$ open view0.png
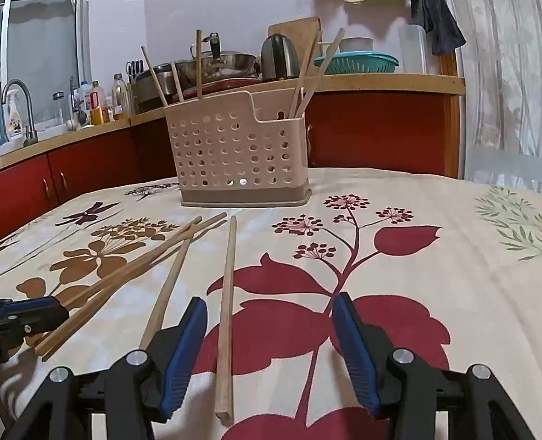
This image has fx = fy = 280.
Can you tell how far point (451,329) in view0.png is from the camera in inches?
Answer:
5.1 in
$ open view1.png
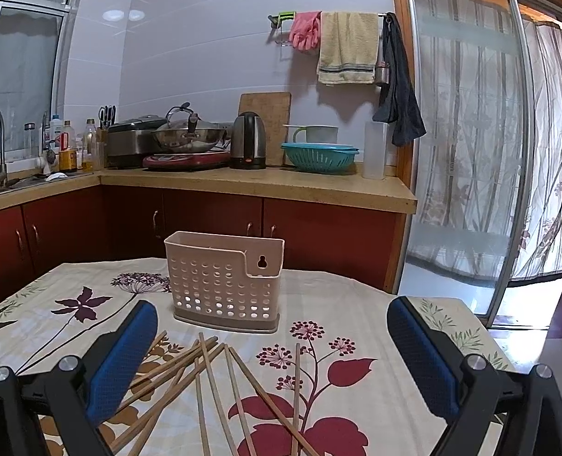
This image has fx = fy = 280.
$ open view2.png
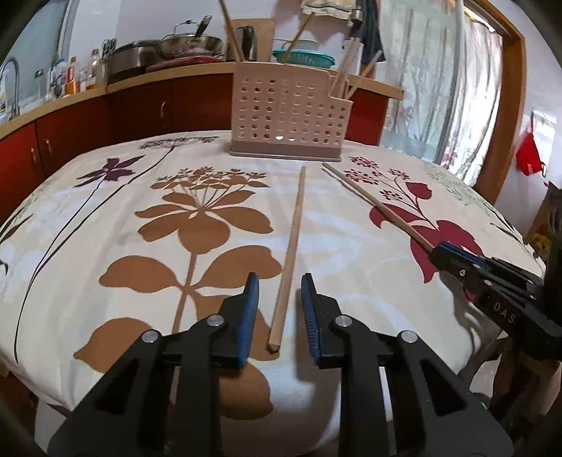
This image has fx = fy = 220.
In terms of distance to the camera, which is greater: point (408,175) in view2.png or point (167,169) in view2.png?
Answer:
Point (408,175) in view2.png
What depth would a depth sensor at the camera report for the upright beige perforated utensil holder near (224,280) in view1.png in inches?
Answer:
16.4 in
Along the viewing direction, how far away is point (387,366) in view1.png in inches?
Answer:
14.3 in
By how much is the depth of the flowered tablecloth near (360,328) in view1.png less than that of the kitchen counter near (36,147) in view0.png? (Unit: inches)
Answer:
8.0 in
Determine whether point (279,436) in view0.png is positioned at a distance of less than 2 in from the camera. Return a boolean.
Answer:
False
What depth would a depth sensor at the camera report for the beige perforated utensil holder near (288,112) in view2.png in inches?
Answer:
11.0 in
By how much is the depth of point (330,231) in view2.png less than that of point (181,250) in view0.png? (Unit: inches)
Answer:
3.1 in
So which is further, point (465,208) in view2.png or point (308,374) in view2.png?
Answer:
Point (465,208) in view2.png
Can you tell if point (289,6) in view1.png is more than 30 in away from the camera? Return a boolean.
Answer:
True
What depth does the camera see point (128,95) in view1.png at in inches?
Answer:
58.8 in
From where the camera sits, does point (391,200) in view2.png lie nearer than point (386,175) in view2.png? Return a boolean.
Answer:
True
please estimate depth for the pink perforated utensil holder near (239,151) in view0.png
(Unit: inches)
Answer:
13.2 in
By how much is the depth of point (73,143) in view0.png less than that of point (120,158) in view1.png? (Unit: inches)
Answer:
12.0 in
